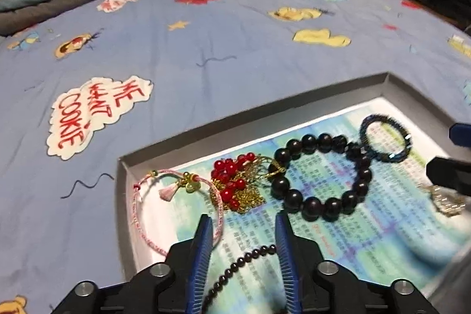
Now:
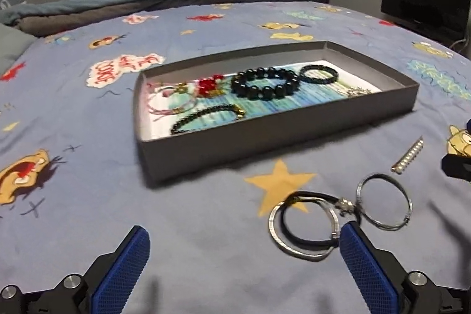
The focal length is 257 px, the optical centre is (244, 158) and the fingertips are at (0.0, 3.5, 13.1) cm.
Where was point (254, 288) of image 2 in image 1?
out of view
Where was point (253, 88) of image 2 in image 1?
[311, 201]
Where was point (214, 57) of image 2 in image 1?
[235, 119]
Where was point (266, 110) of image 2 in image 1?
[336, 251]
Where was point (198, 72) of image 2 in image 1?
[210, 143]
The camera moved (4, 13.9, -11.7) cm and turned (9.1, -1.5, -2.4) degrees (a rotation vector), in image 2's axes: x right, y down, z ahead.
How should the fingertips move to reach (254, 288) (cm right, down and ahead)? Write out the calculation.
Match in image 1: out of view, so can't triangulate
Depth ≈ 13.5 cm
Right of the camera ≈ 0.5 cm
Down from the camera ≈ 7.5 cm
Offset = (right, down, depth) - fingertips = (0.5, 7.5, 13.5) - (0.0, 3.5, 13.1) = (0.5, 4.0, 0.4) cm
Between the fingers? no
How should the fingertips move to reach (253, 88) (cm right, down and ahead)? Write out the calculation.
Match in image 1: (311, 201)
Lens distortion: small
With the camera's turn undone = (311, 201) rotated by (-9.1, 1.5, 2.4) degrees = (318, 248)
Disparity in y = 248 - 88 = 160 px
Pixels from centre = 248 - 158 = 90 px
Depth = (focal length × move down - pixels from centre × move ahead) / disparity = (257 × 13.9 - 90 × (-11.7)) / 160 = (3572.3 - (-1053)) / 160 = 4625.3 / 160 = 28.9 cm
Right of the camera ≈ 0.9 cm
Down from the camera ≈ -8.0 cm
Offset = (right, down, depth) - fingertips = (0.9, -8.0, 28.9) - (0.0, 3.5, 13.1) = (0.9, -11.5, 15.8) cm
Between the fingers? no
